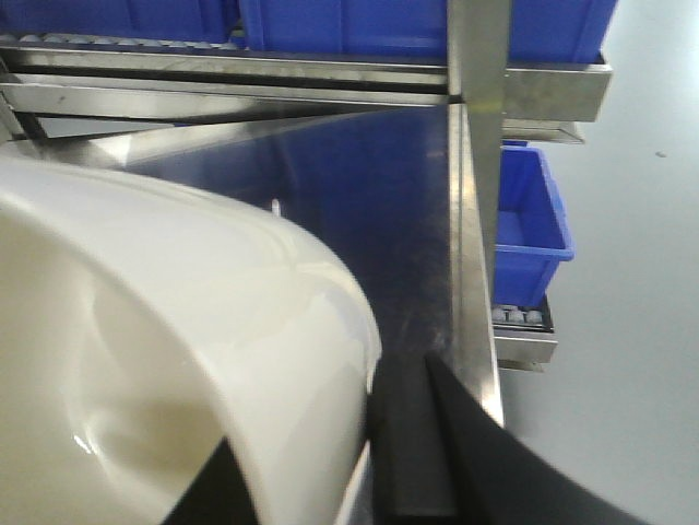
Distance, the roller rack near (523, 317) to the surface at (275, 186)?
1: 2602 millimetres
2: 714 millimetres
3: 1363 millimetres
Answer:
2
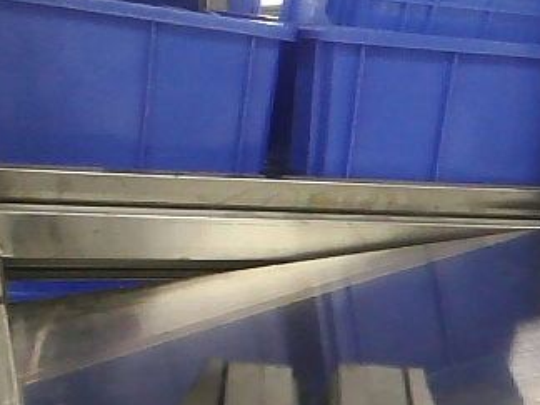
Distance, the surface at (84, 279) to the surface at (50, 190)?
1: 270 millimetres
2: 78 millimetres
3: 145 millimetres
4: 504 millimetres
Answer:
2
